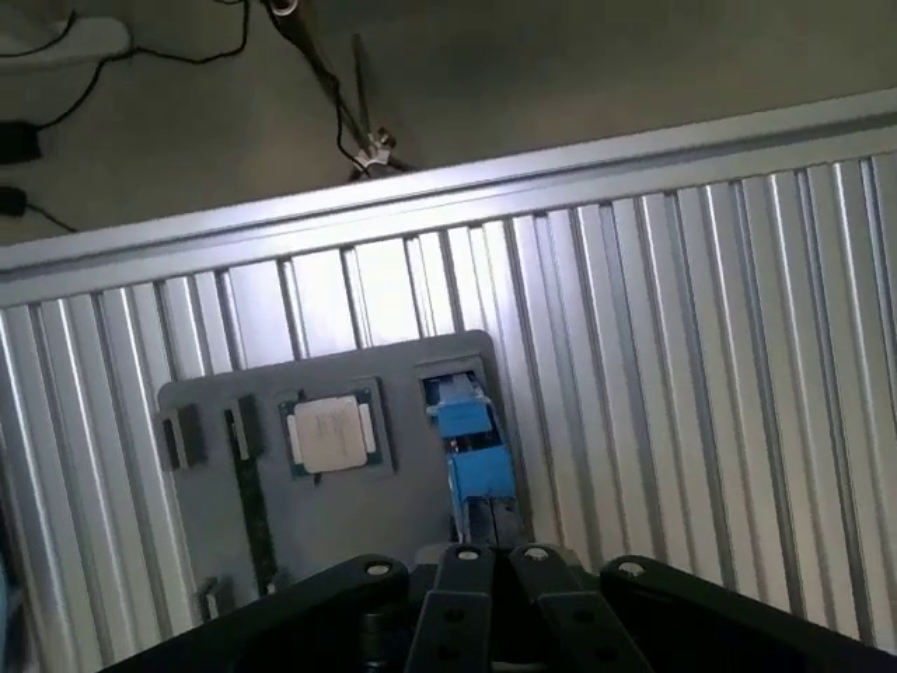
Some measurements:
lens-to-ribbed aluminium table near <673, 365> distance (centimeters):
34
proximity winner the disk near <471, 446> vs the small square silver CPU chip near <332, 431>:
disk
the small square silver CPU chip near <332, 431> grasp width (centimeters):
4
